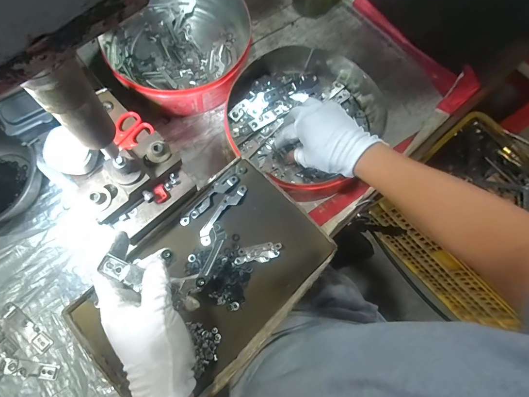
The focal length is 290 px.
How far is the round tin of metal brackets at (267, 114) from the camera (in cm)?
48.7
